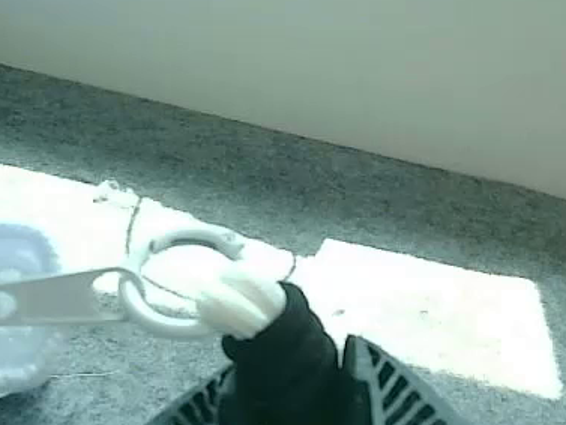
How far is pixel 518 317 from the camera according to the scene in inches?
14.88

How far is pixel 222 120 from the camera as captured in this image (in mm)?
500

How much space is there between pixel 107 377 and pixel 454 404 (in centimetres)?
16.2

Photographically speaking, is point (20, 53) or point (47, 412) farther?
point (20, 53)

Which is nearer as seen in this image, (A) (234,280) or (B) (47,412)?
(A) (234,280)

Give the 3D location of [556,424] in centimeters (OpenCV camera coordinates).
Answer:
(13.4, 10.4, 31.9)

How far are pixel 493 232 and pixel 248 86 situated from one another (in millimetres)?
199

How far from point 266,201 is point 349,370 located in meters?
0.313

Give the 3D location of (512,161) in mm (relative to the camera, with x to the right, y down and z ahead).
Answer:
(171, -39, 494)

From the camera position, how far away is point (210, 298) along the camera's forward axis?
4.69 inches

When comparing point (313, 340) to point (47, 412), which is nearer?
point (313, 340)

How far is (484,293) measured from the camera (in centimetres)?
39.1

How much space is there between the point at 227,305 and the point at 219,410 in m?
0.018

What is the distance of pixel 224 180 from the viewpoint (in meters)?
0.440

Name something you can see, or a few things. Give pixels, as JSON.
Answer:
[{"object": "metal ring", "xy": [176, 278]}]

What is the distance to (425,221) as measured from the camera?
1.444 ft

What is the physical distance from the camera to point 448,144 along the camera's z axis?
1.617ft

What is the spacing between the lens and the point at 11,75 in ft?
1.642
